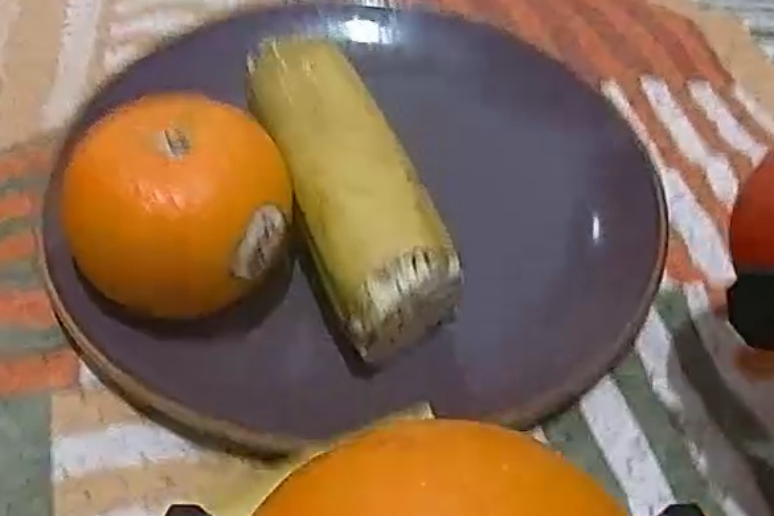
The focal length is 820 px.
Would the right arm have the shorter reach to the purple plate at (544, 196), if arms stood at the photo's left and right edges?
Yes.
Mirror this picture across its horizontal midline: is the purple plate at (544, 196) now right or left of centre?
Right.
